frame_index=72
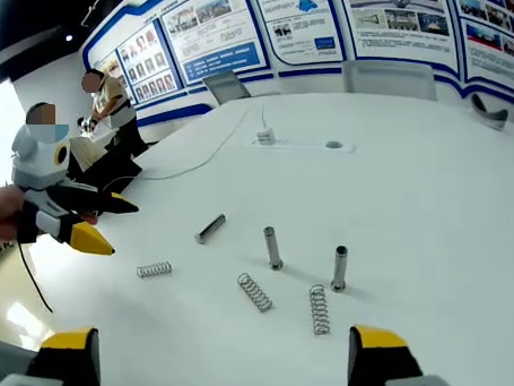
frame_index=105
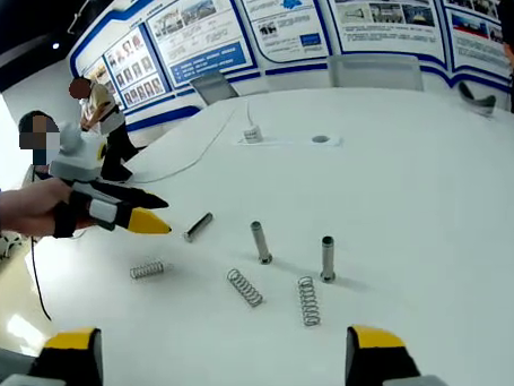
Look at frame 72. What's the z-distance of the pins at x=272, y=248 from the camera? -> Approximately 252 mm
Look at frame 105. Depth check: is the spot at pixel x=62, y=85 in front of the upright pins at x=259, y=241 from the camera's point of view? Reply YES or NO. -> NO
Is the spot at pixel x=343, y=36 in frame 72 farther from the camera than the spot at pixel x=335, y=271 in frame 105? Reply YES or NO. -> YES
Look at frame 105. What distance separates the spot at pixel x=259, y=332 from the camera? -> Approximately 202 mm
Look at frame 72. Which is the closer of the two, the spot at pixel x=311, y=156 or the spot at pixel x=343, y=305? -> The spot at pixel x=343, y=305
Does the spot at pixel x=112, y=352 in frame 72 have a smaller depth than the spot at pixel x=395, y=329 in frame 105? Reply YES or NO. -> NO
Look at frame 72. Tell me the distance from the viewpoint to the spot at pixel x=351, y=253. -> Approximately 263 mm
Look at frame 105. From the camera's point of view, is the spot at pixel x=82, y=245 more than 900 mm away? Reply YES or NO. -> NO
